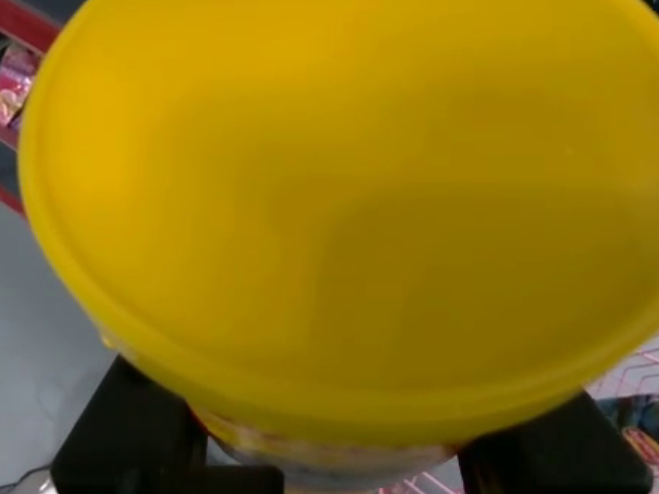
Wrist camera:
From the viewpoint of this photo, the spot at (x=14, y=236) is 1.32 m away.
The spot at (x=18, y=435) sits 1.15 m from the camera.
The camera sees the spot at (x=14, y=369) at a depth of 1.20 m.
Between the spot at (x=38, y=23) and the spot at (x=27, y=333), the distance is 1.01 m.
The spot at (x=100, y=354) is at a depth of 1.21 m.
